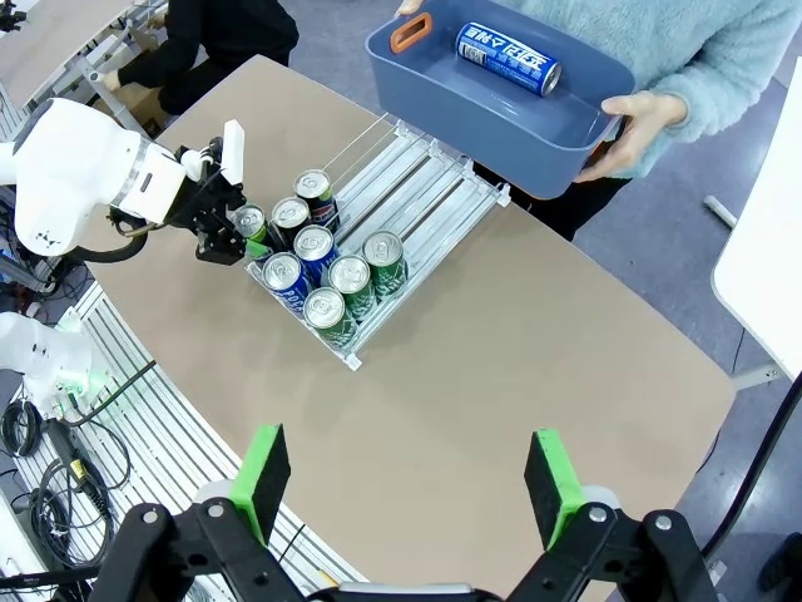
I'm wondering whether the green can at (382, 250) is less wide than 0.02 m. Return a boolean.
false
